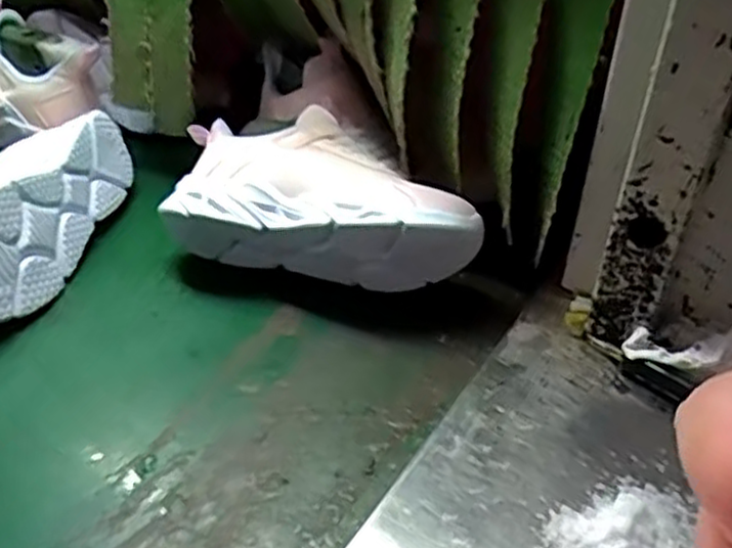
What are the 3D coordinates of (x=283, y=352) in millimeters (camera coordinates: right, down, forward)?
(-57, 54, 532)

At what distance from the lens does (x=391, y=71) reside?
21.03 inches

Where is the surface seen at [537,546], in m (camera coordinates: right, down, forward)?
(0.088, 0.139, 0.394)

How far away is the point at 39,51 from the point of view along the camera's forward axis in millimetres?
657

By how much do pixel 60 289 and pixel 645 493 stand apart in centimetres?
42.1

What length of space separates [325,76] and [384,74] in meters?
0.078

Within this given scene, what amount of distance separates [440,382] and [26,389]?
0.272 metres

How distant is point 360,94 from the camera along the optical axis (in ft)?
2.009

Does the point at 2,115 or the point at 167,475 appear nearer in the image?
the point at 167,475

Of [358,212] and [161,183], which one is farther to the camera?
[161,183]

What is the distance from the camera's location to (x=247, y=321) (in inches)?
21.94

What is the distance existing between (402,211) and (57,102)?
350 millimetres

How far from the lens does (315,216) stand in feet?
1.714

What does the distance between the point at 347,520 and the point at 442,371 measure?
12.8 cm

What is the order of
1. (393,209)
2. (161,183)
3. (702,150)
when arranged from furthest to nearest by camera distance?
(161,183) > (393,209) > (702,150)

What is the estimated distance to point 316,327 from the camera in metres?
0.549

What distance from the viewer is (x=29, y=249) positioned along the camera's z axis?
546 millimetres

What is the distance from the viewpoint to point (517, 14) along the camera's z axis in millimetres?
459

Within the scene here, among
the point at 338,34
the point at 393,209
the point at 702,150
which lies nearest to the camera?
the point at 702,150

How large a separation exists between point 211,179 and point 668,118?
0.310 meters

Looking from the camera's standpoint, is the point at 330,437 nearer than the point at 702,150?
No

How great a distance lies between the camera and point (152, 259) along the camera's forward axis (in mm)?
601

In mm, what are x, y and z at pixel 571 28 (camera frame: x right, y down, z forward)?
(120, -143, 450)
